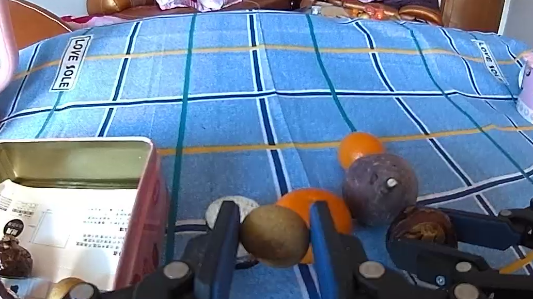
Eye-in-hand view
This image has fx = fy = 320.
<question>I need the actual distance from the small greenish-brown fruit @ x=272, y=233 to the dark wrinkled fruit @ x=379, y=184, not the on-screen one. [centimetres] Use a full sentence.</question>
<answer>The straight-line distance between the small greenish-brown fruit @ x=272, y=233 and the dark wrinkled fruit @ x=379, y=184 is 8.8 cm.</answer>
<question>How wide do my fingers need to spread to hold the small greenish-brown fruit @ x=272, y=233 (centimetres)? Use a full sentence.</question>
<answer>A grasp on the small greenish-brown fruit @ x=272, y=233 requires a jaw opening of about 2.6 cm.</answer>
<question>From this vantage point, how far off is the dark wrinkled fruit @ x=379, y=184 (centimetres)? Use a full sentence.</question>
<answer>From the lens, the dark wrinkled fruit @ x=379, y=184 is about 17.4 cm away.</answer>
